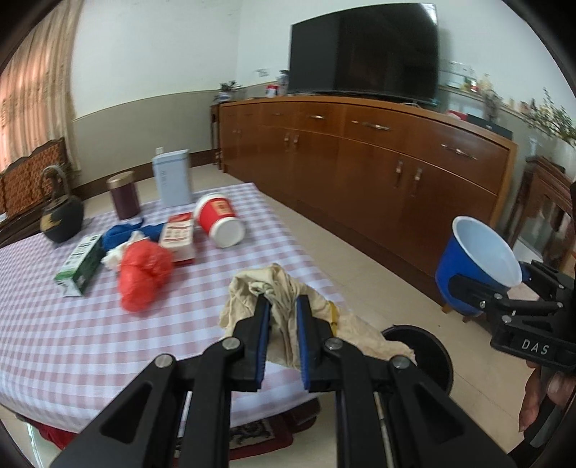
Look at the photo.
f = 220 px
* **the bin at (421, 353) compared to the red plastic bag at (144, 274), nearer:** The red plastic bag
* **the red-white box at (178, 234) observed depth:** 12.2 inches
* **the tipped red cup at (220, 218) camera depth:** 12.3 inches
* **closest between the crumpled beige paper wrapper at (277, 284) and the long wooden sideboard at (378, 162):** The crumpled beige paper wrapper
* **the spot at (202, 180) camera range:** 79.5 inches
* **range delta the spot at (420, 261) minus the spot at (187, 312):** 23.2 inches
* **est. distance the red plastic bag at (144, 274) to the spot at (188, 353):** 4.4 inches
